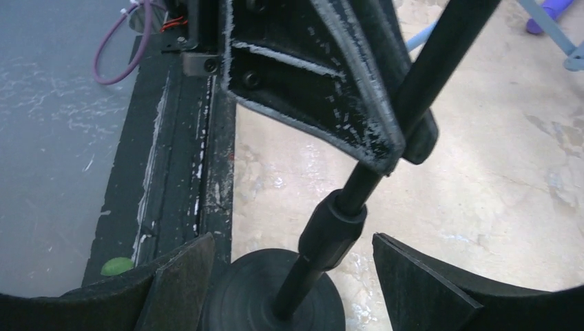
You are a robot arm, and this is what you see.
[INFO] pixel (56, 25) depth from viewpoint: 503 mm
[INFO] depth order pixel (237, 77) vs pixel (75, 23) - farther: Pixel (75, 23)
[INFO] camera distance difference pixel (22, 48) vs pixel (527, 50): 63 mm
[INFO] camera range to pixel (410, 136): 101 mm
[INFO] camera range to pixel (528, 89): 385 mm
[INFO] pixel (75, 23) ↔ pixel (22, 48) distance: 89 mm
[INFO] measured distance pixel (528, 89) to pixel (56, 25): 735 mm
